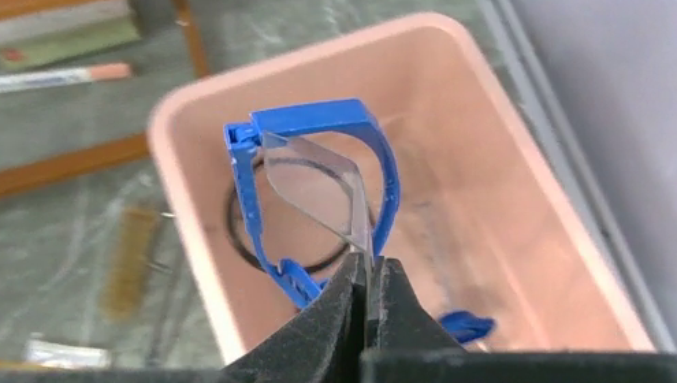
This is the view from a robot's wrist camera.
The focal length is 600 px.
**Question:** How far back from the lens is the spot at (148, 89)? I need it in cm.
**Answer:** Around 53.9 cm.

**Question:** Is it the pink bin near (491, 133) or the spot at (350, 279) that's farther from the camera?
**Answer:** The pink bin near (491, 133).

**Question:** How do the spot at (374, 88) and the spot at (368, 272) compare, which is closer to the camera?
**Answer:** The spot at (368, 272).

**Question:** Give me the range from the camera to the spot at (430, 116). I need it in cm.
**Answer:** Around 46.8 cm.

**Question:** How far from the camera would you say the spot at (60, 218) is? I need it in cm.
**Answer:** Around 49.6 cm.

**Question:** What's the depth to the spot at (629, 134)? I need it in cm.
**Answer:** Around 48.7 cm.

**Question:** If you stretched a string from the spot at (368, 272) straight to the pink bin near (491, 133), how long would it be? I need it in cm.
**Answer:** Around 27.3 cm.

